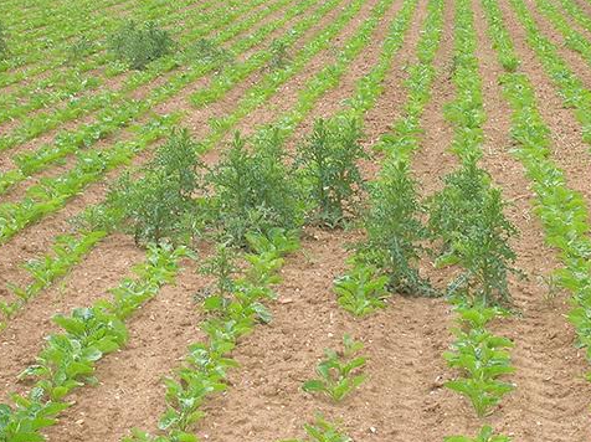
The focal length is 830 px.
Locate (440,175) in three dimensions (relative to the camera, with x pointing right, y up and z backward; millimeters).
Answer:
(1810, 568, -10398)

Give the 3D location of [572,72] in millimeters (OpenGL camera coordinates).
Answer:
(5339, 2852, -15840)

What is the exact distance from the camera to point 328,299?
23.8 ft

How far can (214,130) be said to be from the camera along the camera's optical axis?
1243cm

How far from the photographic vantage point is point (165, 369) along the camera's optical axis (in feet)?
20.0

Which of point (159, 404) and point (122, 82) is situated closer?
point (159, 404)

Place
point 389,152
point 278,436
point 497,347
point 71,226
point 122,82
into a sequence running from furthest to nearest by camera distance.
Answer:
point 122,82, point 389,152, point 71,226, point 497,347, point 278,436

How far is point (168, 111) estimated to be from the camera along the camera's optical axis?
13568 mm

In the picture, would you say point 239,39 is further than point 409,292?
Yes

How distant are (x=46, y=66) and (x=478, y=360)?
1290cm

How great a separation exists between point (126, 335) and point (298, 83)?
380 inches

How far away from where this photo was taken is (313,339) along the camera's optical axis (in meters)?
6.57

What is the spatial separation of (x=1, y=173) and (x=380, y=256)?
5.31 m

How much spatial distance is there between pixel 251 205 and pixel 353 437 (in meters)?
3.80

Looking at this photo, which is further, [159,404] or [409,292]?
[409,292]

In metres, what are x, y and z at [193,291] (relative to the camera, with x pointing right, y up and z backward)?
(-0.90, -0.61, -7.39)

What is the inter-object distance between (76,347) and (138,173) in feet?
14.3

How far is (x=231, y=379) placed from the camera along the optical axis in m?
5.98

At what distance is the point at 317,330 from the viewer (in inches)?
264

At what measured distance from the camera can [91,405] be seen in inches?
223

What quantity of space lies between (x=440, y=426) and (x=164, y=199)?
4294 mm

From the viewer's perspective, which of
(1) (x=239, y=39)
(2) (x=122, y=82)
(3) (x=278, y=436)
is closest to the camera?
(3) (x=278, y=436)

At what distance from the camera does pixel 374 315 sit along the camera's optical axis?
6.94m
